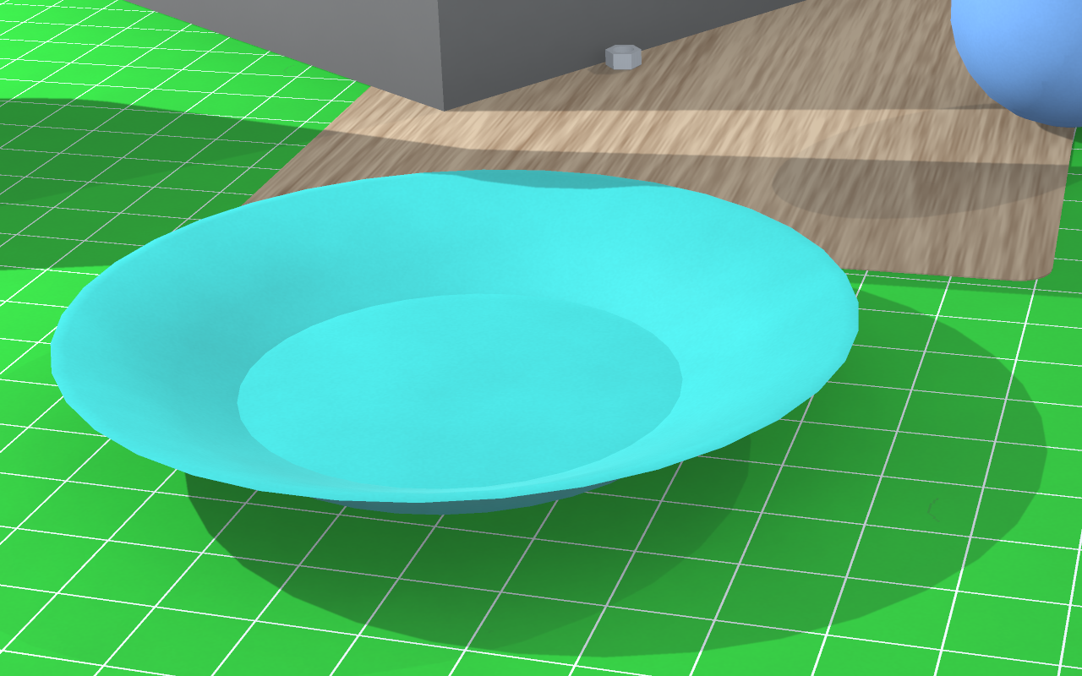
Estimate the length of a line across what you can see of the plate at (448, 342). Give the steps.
True size ≈ 16.3 cm
Edges: (52, 363), (857, 321)
Size in the image = √((857 − 52)² + (363 − 321)²) = 806 px
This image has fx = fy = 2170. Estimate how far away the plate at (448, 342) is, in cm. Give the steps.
Depth = focal length × true size ÷ size in the image = 2170 × 16.3 ÷ 806 = 43.9 cm
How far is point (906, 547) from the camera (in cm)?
39.9
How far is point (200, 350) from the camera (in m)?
0.468
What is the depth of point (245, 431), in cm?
44.2
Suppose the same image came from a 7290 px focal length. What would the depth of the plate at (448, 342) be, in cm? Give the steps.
Depth = focal length × true size ÷ size in the image = 7290 × 16.3 ÷ 806 = 147.4 cm
